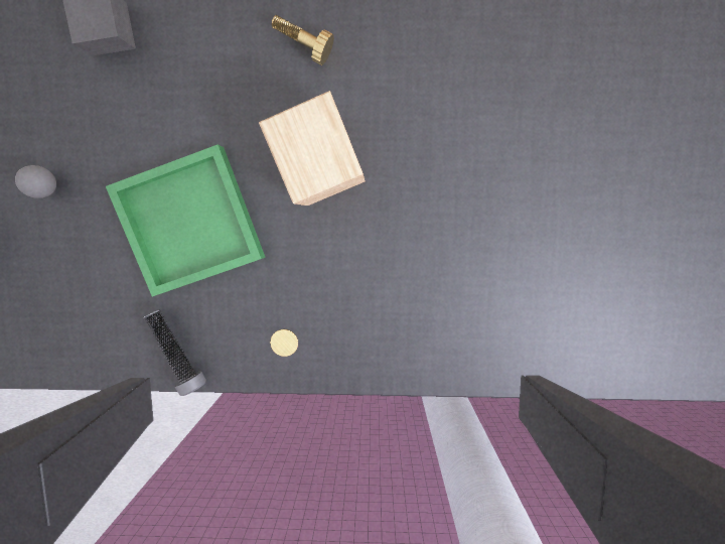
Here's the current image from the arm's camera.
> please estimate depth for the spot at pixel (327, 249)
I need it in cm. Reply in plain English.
The distance between the lens and the spot at pixel (327, 249) is 34.6 cm.
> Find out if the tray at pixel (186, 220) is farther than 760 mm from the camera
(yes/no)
no
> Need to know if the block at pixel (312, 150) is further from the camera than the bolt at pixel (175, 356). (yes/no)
no
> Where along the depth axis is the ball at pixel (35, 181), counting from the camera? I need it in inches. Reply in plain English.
The distance between the lens and the ball at pixel (35, 181) is 12.6 in.
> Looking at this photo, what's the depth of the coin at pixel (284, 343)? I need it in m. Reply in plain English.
The camera is separated from the coin at pixel (284, 343) by 0.357 m.
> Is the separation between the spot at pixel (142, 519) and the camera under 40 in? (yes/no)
yes
